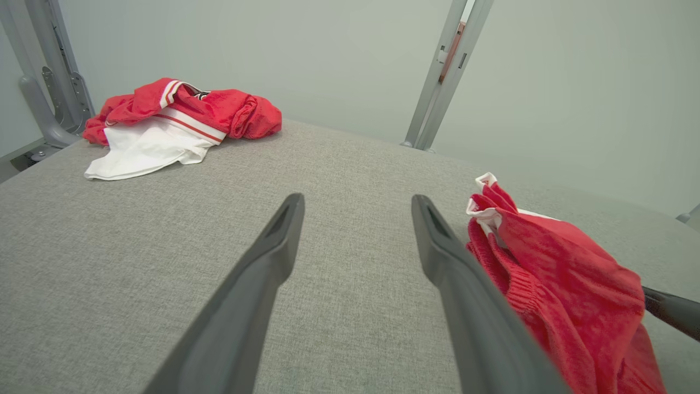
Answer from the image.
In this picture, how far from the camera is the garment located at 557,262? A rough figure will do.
Maybe 0.18 m.
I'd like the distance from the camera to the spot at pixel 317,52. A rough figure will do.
0.67 m, roughly.
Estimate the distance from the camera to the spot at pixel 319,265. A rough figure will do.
Somewhere near 0.23 m.
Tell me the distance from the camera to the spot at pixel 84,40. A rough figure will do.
It's about 0.69 m away.
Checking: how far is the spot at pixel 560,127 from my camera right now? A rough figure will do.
0.70 m or so.
